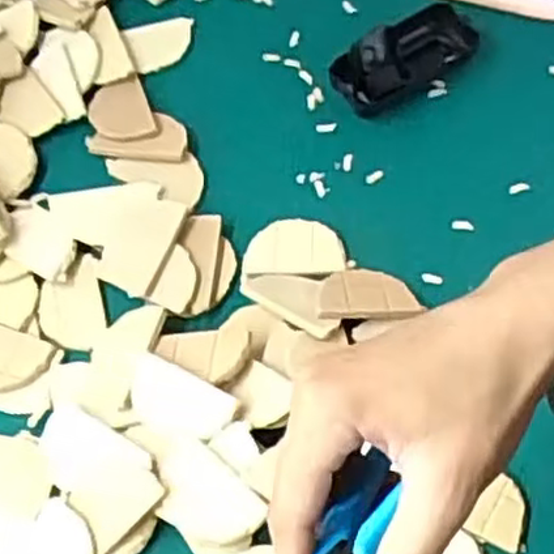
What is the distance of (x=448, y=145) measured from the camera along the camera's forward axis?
0.61 meters

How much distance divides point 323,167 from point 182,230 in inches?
4.38

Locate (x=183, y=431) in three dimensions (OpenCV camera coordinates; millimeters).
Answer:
(-55, 93, 516)

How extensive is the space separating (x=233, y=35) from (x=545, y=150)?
0.26 m

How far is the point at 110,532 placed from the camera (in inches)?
19.57

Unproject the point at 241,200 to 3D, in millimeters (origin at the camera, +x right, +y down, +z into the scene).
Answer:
(-24, -53, 619)

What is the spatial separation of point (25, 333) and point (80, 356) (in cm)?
3.9

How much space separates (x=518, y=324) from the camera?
275mm

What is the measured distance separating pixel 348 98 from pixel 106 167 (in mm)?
180

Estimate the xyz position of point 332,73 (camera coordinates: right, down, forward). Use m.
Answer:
(0.042, -0.145, 0.629)

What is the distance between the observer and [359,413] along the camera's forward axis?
0.26m

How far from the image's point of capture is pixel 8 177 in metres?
0.64

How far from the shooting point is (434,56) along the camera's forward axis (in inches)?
25.15

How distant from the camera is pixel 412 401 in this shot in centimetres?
26.2

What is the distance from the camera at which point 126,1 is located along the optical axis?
0.70 m

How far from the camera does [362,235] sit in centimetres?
59.1

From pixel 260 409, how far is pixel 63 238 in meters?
0.19

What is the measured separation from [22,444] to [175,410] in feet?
0.32
